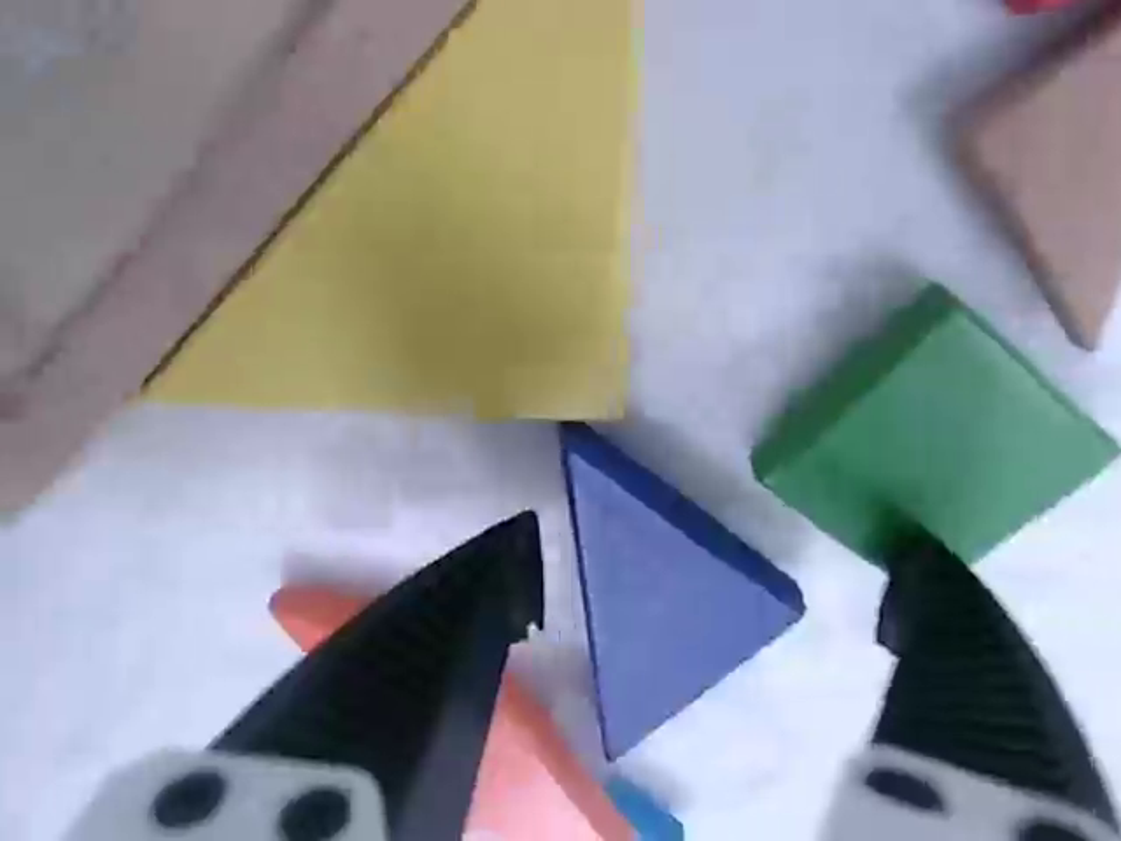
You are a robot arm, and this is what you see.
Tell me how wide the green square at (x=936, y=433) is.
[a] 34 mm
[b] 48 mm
a
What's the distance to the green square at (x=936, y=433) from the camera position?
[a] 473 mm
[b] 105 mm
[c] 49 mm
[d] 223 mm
b
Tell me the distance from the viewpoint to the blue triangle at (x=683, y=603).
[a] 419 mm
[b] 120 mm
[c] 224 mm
b
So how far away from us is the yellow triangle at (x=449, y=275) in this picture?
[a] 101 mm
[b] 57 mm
a
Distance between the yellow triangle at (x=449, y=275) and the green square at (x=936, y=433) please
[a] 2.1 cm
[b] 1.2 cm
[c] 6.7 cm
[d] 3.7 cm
c
